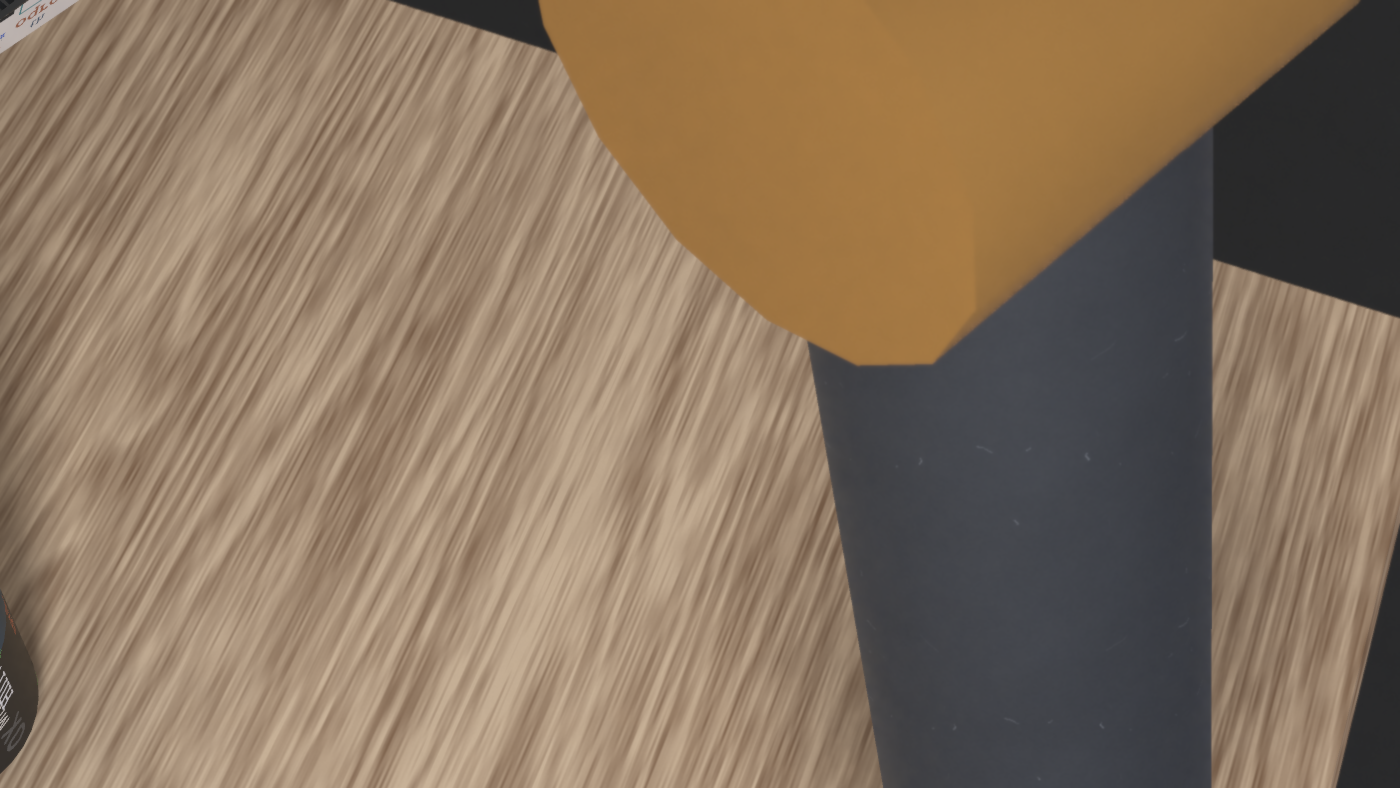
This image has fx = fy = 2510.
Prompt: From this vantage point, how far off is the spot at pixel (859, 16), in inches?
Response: about 12 in

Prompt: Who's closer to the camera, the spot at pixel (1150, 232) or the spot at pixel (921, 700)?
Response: the spot at pixel (1150, 232)

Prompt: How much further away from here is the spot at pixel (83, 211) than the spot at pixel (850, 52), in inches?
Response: about 23 in

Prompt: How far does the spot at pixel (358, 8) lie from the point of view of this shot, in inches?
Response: about 38 in

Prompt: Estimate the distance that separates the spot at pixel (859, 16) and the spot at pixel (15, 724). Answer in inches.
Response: about 21 in

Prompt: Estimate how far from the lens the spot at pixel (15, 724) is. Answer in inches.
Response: about 31 in

